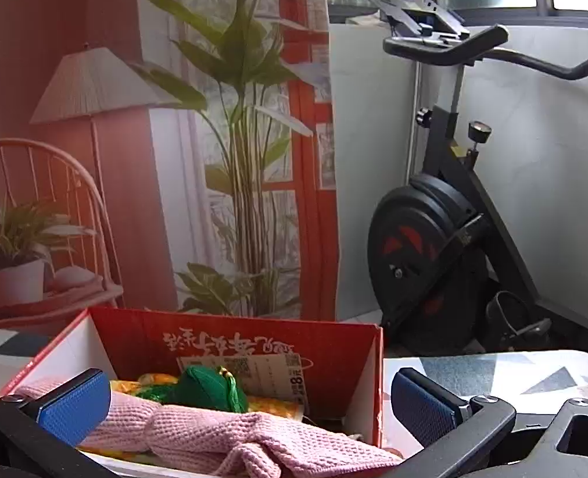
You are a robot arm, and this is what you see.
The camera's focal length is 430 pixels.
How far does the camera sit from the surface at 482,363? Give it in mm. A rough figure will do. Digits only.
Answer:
531
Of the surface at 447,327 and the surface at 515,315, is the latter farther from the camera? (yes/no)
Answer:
no
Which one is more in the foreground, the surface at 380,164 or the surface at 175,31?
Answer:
surface at 175,31
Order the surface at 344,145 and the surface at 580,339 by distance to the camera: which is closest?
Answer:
surface at 580,339
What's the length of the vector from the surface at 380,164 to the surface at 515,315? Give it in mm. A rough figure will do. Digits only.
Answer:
802
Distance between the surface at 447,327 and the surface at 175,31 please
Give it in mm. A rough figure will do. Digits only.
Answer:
974
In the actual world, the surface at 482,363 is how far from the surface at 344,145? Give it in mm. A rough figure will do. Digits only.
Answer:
939
